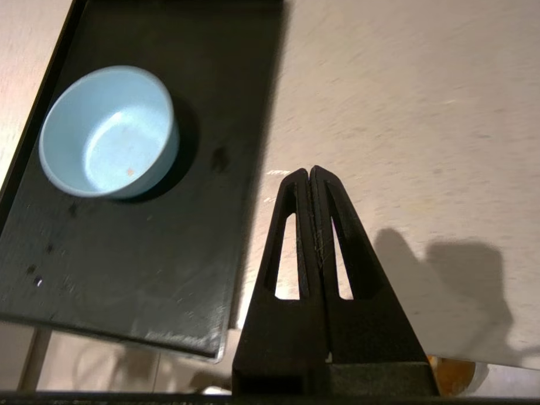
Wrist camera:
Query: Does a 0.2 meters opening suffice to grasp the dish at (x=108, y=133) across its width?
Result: Yep.
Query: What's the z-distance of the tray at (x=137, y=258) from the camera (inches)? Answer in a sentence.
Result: The tray at (x=137, y=258) is at a depth of 13.1 inches.
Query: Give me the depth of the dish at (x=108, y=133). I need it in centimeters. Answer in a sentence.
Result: From the viewpoint of this photo, the dish at (x=108, y=133) is 37.8 centimeters away.
